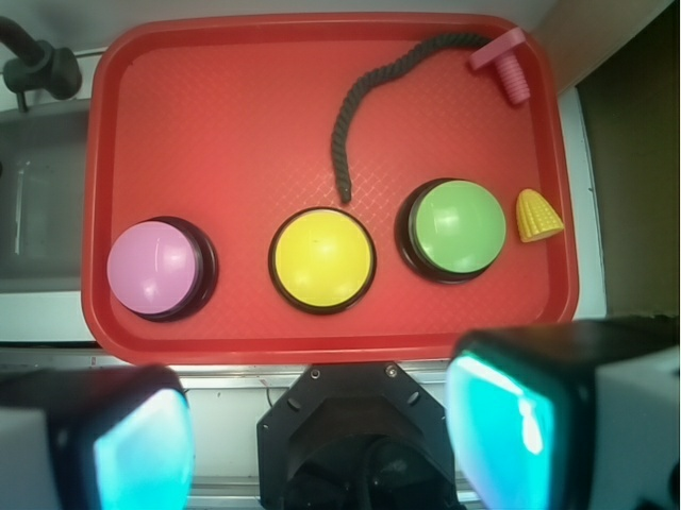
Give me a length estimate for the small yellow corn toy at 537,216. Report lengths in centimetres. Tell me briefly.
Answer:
Maybe 4.2 centimetres.
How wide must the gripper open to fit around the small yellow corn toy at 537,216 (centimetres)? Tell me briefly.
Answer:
roughly 2.9 centimetres
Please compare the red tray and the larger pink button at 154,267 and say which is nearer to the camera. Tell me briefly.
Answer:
It looks like the larger pink button is nearer.
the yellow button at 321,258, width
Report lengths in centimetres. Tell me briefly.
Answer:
I'd say 7.7 centimetres.
